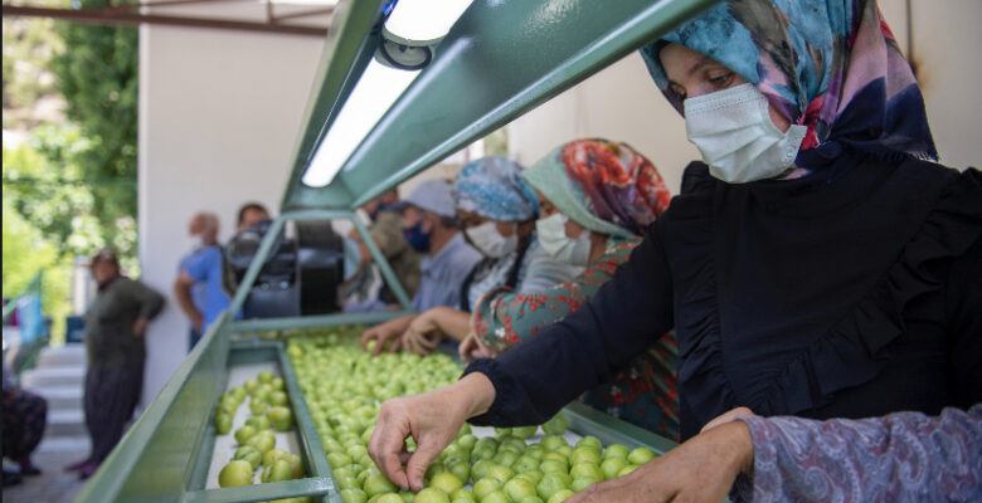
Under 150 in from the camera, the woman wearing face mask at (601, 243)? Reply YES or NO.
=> YES
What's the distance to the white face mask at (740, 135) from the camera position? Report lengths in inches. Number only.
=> 42.7
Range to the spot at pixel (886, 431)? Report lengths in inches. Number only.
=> 37.8
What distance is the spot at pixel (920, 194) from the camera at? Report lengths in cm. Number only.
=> 107.7
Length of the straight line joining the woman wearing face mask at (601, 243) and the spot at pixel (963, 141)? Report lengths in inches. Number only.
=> 29.2
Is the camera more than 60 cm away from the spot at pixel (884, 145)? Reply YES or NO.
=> YES
